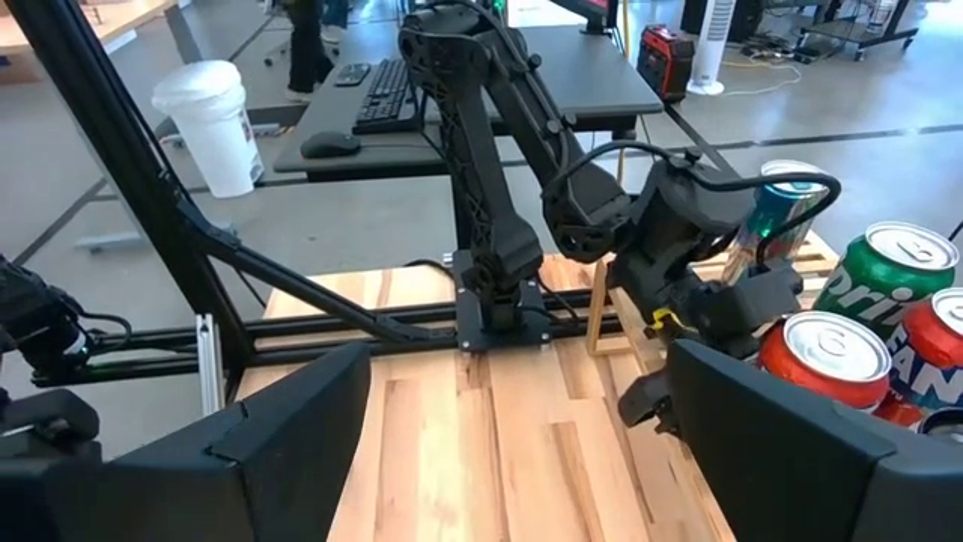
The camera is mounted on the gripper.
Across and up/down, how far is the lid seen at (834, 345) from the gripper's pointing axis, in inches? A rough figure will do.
Right by 8 in, then down by 3 in.
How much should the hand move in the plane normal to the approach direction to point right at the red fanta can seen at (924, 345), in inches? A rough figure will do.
Right by 11 in, then down by 4 in.
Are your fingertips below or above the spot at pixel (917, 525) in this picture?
Above.
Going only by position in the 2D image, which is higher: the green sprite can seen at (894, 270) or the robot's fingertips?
The green sprite can seen at (894, 270).
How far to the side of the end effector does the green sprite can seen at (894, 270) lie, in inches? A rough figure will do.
Right by 11 in.
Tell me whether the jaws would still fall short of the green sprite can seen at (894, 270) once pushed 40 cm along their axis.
No.
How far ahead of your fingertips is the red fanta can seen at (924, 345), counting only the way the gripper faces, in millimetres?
171 mm.
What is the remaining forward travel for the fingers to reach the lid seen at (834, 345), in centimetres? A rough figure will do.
15 cm.
